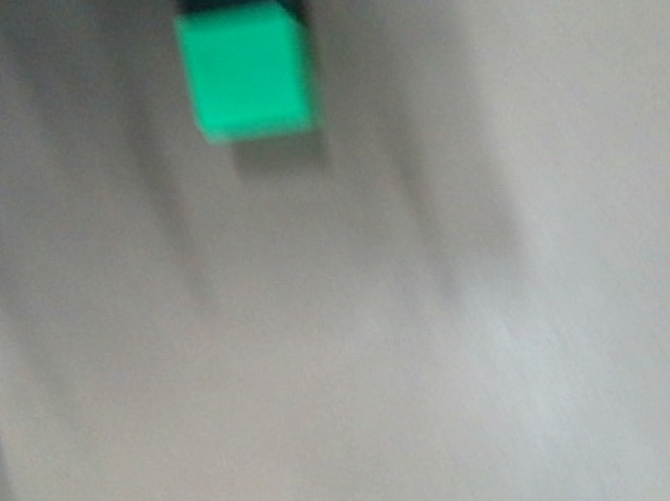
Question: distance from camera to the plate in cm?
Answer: No plate in view, so I can't say.

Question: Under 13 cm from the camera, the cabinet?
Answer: I don't see the cabinet anywhere in the frame.

Question: Camera distance of pixel [51, 489] in cm?
Answer: 30.2 cm

Question: Can the camera see the green cube right now?
Answer: Yes

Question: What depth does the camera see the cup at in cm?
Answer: I'd need a view that shows the cup, and this one doesn't.

